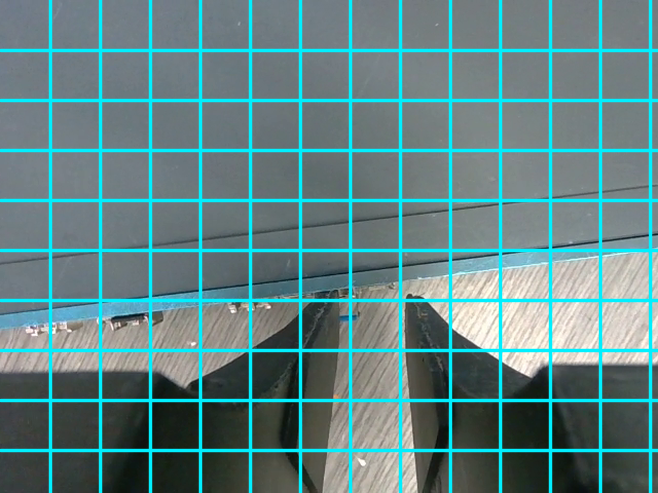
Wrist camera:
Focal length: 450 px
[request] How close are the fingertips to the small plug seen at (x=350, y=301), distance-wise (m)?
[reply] 0.03
